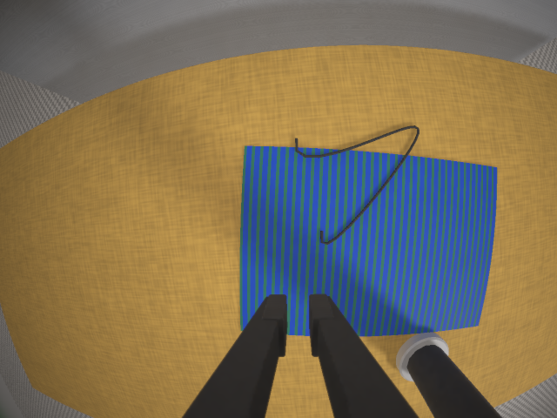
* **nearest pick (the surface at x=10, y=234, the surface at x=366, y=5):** the surface at x=10, y=234
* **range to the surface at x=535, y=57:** 104.2 cm
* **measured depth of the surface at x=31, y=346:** 45.3 cm
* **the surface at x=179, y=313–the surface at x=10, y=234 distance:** 55.0 cm
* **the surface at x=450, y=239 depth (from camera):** 34.0 cm
